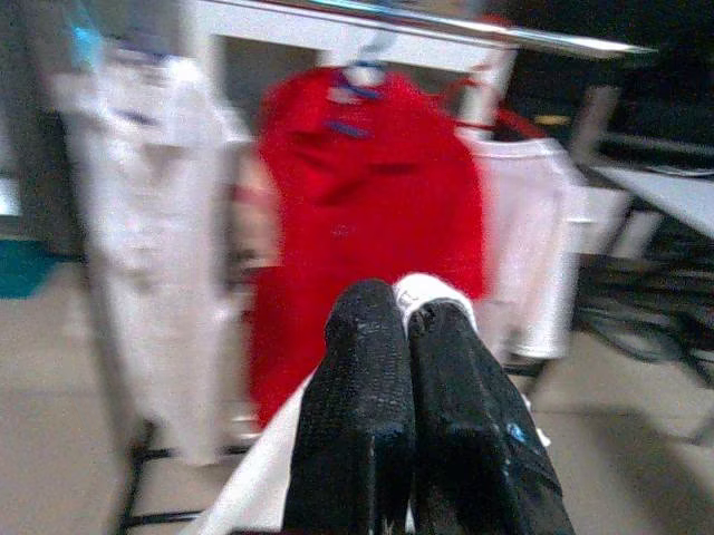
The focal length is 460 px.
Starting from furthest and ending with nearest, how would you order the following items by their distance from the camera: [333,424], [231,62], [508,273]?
[231,62]
[508,273]
[333,424]

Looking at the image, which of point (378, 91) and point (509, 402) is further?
point (378, 91)

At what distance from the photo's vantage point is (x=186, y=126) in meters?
0.55

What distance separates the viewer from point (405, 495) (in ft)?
0.20

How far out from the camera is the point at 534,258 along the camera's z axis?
584 mm

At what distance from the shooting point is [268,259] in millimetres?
569

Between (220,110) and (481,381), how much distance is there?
48.8cm

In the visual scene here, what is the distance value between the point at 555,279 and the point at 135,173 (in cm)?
56.5

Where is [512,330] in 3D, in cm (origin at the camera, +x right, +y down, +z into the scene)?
(20.7, 9.0, 62.5)

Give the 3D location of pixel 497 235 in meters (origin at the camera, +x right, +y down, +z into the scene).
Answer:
(0.180, -0.040, 0.607)

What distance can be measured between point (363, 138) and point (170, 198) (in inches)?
10.67

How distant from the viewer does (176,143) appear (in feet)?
1.84

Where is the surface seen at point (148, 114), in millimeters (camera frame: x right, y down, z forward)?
(-270, -191, 566)

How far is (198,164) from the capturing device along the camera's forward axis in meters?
0.53

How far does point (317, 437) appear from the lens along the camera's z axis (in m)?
0.06

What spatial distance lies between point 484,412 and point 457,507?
1.3cm

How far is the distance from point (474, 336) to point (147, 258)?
67.2 centimetres

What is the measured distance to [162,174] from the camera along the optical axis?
1.948 feet

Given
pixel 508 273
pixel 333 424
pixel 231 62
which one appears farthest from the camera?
pixel 231 62

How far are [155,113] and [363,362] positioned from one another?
1.967 ft

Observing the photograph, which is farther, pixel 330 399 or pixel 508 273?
pixel 508 273

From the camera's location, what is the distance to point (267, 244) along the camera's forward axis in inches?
21.86

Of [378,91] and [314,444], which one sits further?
[378,91]
